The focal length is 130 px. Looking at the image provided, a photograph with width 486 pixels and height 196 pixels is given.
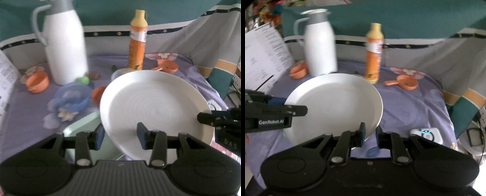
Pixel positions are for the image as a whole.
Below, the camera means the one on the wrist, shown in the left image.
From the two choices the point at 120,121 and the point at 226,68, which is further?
the point at 226,68

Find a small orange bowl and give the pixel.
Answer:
(37,81)

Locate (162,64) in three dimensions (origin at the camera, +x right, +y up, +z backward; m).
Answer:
(0.180, 0.143, -0.516)

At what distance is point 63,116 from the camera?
337 millimetres

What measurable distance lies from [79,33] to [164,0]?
1.057 feet

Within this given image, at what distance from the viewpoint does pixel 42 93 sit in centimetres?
39.7

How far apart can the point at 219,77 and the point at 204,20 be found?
0.968 ft

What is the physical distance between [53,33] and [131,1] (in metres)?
0.278

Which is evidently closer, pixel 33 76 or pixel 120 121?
pixel 120 121

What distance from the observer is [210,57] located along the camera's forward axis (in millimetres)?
508

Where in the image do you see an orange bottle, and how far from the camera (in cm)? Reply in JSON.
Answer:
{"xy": [137, 40], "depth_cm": 37.4}

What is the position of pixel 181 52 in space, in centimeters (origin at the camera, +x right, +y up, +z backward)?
(31.1, 23.2, -56.4)

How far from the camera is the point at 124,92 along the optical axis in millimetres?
204

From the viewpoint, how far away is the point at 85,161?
2.49 inches

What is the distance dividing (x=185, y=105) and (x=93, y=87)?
0.308 meters

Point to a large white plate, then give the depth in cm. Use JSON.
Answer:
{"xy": [153, 108], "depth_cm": 18.9}

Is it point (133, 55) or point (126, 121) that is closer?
point (126, 121)

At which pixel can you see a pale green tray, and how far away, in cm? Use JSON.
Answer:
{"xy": [83, 125], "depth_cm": 31.9}

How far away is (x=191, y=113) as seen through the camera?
18.5 cm

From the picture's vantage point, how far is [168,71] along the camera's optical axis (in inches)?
19.09

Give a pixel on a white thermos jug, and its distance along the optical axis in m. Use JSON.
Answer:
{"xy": [64, 45], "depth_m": 0.337}

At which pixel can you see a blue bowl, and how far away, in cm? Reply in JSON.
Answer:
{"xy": [71, 98], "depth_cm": 38.8}

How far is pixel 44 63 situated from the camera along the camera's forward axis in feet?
1.666
